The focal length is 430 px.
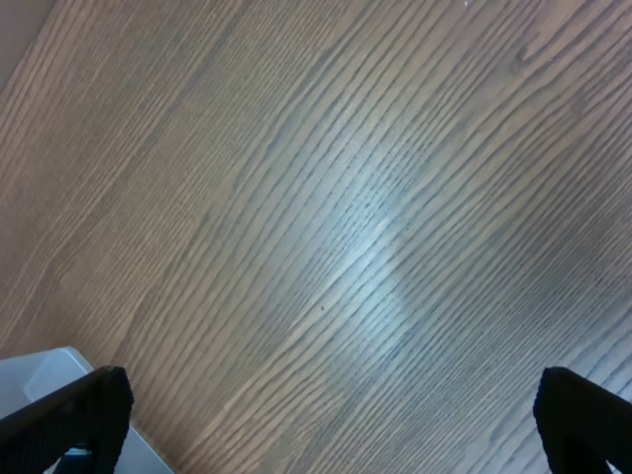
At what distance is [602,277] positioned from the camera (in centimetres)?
29.0

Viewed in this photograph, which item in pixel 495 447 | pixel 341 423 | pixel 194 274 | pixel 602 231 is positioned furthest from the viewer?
pixel 194 274

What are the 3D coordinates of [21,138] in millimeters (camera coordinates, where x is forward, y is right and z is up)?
(431, -295, 98)

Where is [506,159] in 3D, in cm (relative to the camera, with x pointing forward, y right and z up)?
(30.5, 13.8, 5.6)

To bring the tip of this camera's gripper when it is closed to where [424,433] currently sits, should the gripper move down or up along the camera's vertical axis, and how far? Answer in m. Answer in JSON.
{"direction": "down", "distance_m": 0.118}

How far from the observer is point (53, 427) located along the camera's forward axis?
7.4cm

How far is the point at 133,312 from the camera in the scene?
0.40m

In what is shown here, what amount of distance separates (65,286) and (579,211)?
0.45m

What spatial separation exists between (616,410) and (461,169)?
265 mm

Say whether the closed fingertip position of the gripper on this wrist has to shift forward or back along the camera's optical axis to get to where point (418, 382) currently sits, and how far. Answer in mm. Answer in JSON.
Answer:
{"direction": "forward", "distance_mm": 234}

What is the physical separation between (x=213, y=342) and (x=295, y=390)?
8.3cm

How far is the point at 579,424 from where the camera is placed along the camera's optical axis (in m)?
0.07

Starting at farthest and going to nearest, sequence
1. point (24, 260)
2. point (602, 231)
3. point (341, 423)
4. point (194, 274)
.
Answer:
point (24, 260)
point (194, 274)
point (341, 423)
point (602, 231)

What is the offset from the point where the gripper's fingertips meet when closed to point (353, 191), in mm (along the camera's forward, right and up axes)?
(243, 28, 70)

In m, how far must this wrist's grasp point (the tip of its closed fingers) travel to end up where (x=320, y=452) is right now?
0.29

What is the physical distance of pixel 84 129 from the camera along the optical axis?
0.41 metres

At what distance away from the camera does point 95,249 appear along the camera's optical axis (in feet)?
1.35

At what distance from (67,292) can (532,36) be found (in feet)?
1.51

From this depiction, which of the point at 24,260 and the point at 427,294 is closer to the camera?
the point at 427,294

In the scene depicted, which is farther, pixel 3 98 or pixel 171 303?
pixel 3 98

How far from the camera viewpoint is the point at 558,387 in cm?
8.3

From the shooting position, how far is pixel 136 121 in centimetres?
39.2

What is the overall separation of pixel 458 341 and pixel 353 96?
20.5 cm

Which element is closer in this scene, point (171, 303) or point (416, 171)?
point (416, 171)

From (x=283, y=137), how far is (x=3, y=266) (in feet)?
1.08

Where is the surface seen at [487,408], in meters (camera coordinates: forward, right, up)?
(0.314, 0.128, -0.128)

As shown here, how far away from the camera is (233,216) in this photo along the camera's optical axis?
0.37m
